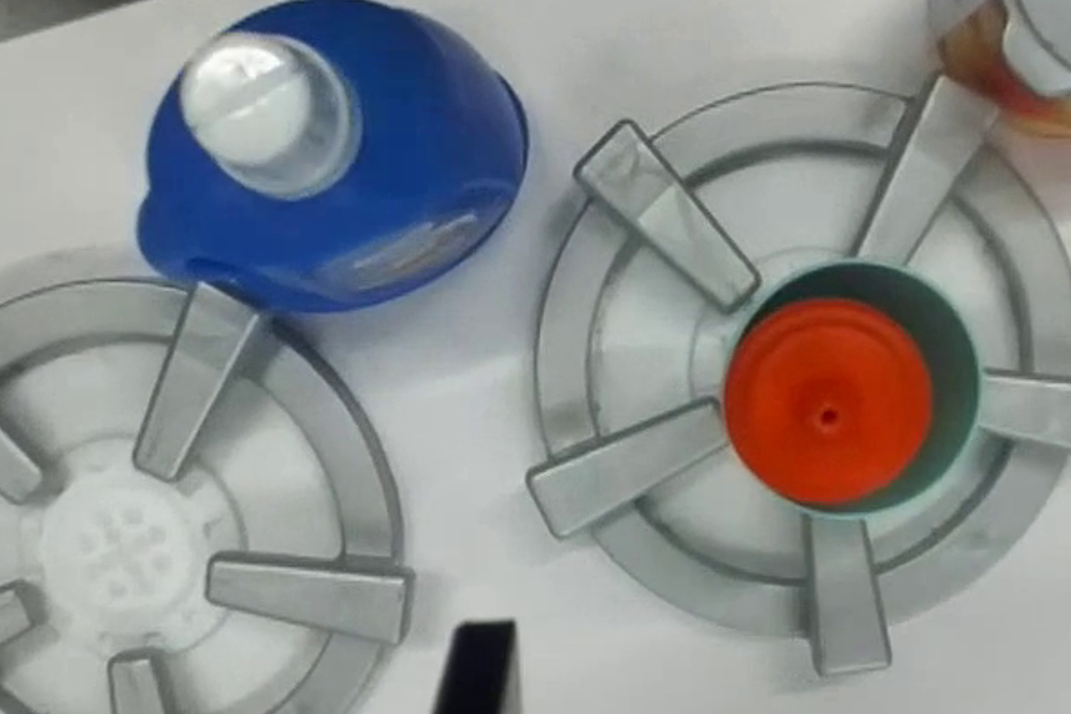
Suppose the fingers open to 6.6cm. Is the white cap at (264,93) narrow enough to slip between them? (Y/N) Y
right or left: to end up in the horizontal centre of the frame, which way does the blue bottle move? right
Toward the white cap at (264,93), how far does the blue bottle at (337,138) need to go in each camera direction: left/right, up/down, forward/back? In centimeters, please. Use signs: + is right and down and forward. -0.7, -0.2, -1.5
